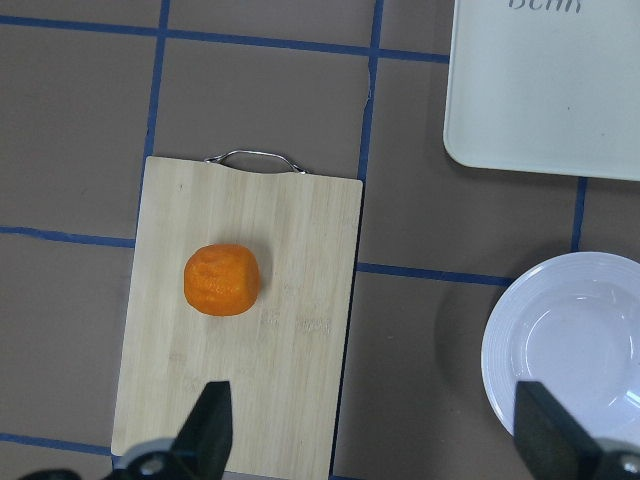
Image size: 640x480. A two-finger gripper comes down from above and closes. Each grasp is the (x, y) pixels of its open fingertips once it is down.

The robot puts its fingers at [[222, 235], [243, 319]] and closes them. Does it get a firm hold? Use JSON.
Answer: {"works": true}

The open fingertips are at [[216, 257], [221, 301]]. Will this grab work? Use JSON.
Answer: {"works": false, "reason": "too_narrow"}

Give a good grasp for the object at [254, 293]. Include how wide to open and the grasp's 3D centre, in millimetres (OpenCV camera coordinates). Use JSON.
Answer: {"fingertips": [[179, 278], [265, 279]], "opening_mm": 90, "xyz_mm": [-107, 41, 483]}

